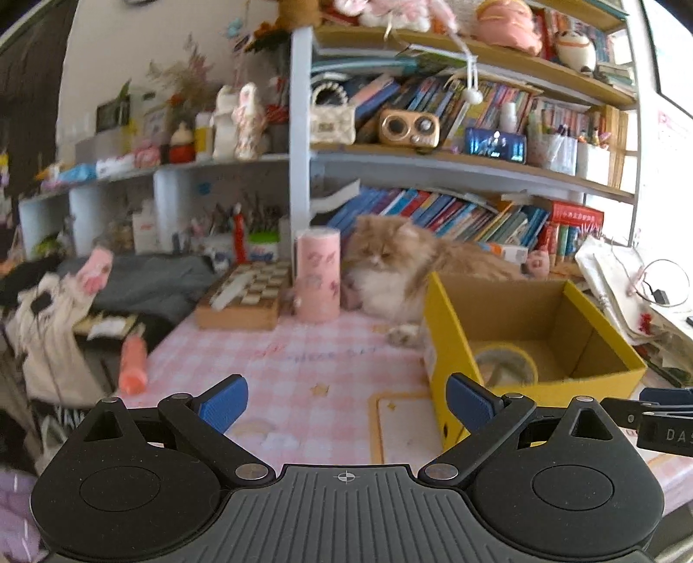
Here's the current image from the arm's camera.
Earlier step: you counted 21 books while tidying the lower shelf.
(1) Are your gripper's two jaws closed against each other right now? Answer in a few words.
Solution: No, they're apart.
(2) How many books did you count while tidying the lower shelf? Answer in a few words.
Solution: 21 books
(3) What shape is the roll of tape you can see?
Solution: A round ring
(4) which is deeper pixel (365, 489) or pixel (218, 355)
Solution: pixel (218, 355)
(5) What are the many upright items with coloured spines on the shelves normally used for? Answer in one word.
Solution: Reading
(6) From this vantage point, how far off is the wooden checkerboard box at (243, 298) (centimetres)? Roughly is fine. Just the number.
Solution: 57
